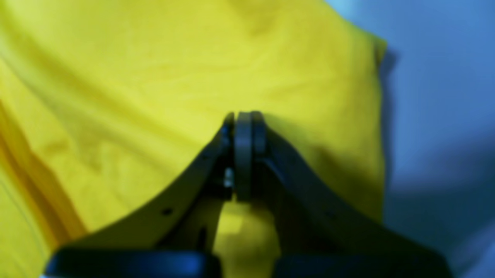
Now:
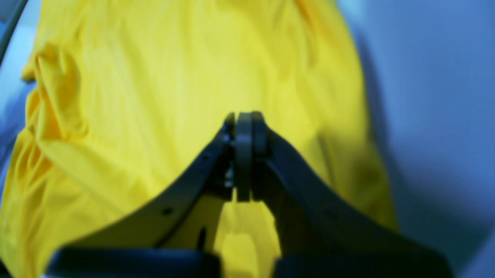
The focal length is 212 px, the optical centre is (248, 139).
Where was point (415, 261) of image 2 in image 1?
on the gripper
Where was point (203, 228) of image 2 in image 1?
on the gripper
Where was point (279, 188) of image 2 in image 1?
on the gripper
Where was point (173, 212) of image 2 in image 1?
on the gripper
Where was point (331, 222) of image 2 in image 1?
on the gripper
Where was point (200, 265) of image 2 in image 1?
on the gripper
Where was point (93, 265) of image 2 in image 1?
on the gripper
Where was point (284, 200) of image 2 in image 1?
on the gripper
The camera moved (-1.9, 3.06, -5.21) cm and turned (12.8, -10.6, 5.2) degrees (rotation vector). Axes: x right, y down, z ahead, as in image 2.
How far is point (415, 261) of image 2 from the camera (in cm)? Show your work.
Match in image 1: it moves with the camera, so can't triangulate
Depth ≈ 3.9 cm
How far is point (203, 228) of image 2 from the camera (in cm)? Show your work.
Match in image 1: it moves with the camera, so can't triangulate
Depth ≈ 7.4 cm
